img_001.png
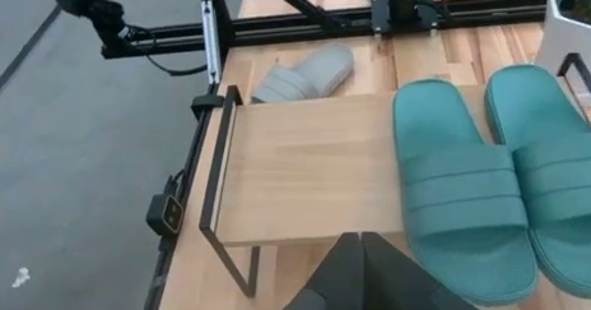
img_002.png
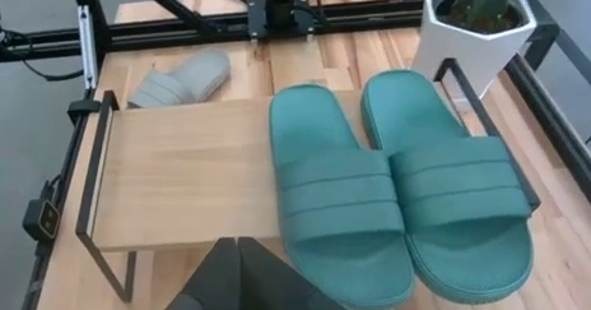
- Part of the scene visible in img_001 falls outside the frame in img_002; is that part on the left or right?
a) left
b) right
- a
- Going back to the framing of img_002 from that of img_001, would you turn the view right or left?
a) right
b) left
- a
